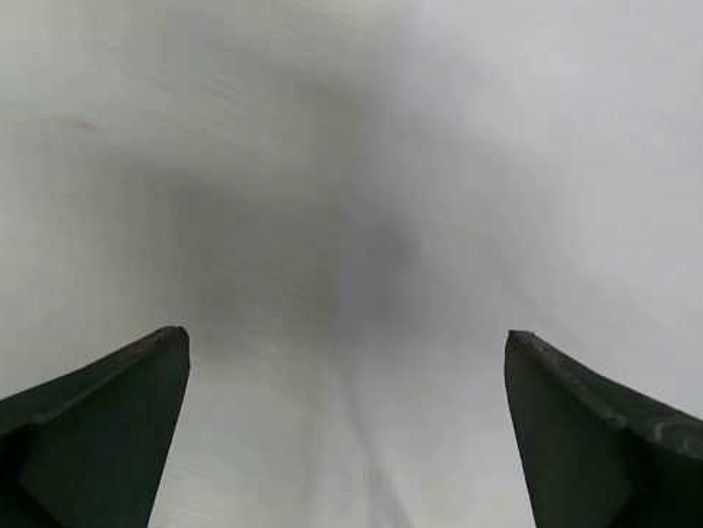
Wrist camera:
What distance separates the surface at (169, 49) from the camera? No need to be exact. Spell it out.
Answer: seven inches
What's the depth of the surface at (268, 96) in this frame? No need to be exact. Spell it out.
Answer: eight inches
The surface at (149, 58) and the surface at (81, 249): which of them is farther from the lens?
Answer: the surface at (81, 249)
